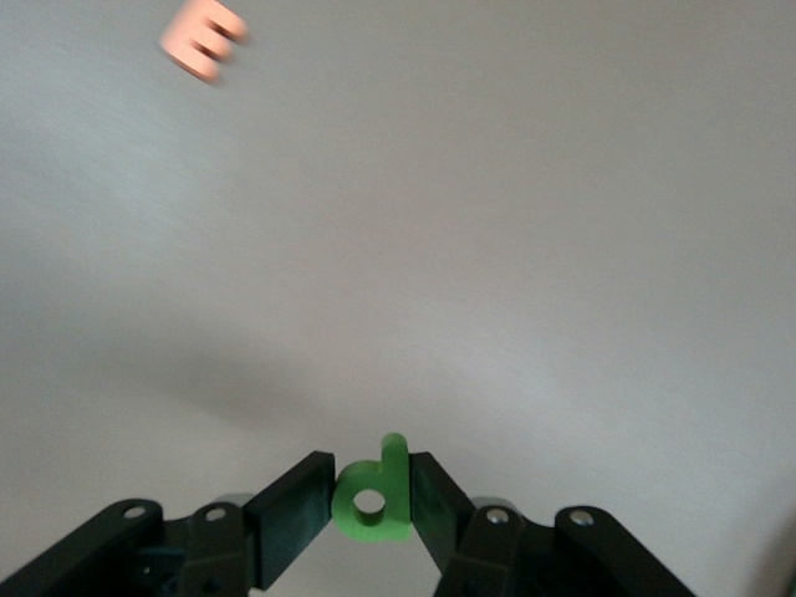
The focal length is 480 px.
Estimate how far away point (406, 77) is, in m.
0.240
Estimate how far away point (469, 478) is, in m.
0.253
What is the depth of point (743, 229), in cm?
29.2
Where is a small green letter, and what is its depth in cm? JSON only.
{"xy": [386, 478], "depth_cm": 14.3}
